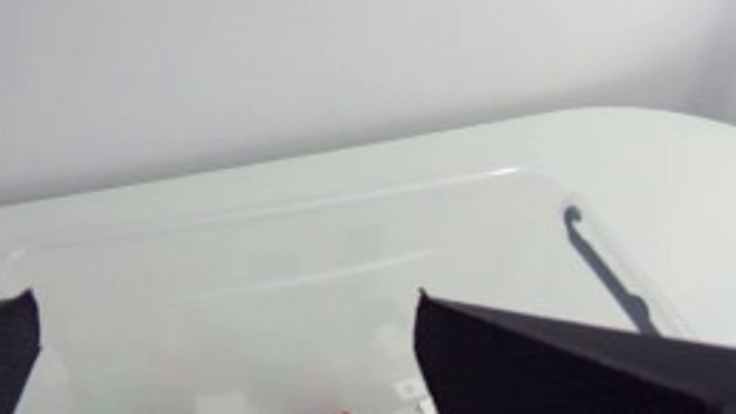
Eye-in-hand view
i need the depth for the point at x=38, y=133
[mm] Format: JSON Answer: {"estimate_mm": 485}
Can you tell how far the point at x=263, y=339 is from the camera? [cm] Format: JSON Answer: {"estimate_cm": 31.8}
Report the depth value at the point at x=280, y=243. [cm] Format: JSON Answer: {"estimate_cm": 28.9}
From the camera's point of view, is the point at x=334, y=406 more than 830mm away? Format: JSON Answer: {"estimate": false}
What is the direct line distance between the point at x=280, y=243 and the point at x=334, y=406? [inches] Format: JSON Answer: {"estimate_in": 5.5}
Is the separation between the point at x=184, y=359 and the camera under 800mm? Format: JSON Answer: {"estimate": true}
